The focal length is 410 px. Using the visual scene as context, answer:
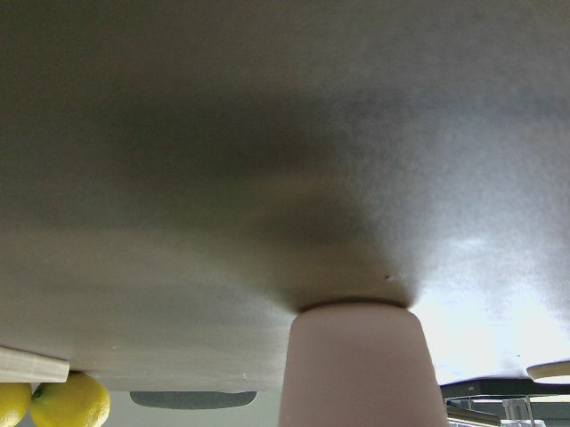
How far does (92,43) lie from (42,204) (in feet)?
0.171

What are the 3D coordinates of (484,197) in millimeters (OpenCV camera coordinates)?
(42, -3, 88)

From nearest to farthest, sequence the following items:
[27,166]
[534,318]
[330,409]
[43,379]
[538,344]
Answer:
1. [27,166]
2. [330,409]
3. [534,318]
4. [538,344]
5. [43,379]

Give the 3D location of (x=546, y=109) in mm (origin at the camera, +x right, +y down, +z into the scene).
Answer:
(40, -16, 62)

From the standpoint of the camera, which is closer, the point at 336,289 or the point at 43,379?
the point at 336,289

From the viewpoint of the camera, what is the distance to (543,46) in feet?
0.169

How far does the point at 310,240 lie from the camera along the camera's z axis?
10.9 centimetres

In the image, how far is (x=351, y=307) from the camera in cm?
16.3

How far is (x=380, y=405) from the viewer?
141 mm

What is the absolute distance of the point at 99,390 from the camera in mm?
443

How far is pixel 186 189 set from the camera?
84 mm

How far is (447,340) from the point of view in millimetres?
261

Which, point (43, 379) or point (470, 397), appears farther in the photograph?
point (470, 397)

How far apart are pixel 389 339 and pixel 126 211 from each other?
109mm

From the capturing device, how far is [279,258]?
0.121 metres

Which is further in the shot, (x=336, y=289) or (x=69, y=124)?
(x=336, y=289)

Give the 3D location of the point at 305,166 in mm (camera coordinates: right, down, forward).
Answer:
(4, -8, 76)

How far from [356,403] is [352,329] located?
26mm

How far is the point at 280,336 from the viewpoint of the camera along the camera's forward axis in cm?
24.3

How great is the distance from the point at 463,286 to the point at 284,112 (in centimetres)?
11.7

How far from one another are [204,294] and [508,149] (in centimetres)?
11.8

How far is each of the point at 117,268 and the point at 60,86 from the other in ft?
0.269

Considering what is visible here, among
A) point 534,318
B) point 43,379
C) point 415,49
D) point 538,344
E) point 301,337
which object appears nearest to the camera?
point 415,49
